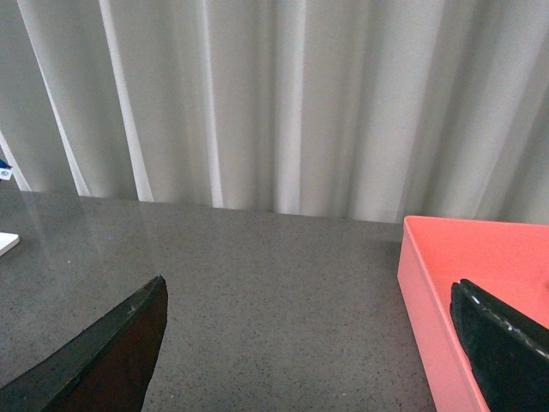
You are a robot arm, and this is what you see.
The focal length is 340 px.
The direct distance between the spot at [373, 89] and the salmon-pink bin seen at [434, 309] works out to 38.5 centimetres.
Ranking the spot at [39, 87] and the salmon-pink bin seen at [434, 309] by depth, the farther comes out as the spot at [39, 87].
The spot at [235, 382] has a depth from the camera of 38.4 centimetres.
